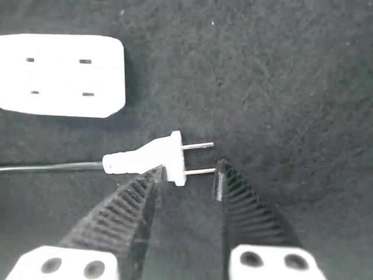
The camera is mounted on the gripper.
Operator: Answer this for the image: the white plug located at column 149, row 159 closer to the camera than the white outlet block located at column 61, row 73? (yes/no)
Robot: No.
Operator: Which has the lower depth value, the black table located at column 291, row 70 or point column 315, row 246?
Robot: The black table located at column 291, row 70 is in front.
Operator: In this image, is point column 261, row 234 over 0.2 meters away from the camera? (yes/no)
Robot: No.
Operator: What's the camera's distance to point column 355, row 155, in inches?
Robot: It's about 4.5 inches away.
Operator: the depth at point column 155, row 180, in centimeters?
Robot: 11.1 centimeters.
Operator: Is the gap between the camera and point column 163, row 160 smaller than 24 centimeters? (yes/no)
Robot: Yes.
